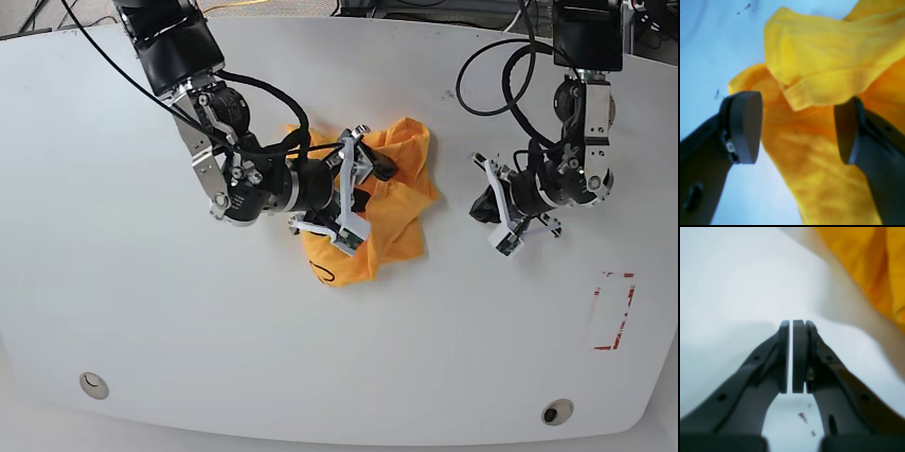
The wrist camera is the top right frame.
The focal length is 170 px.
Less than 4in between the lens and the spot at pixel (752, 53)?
No
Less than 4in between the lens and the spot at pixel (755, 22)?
No
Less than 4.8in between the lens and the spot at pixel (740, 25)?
No
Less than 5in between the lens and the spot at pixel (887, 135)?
Yes
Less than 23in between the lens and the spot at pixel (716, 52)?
Yes
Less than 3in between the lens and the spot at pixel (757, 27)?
No
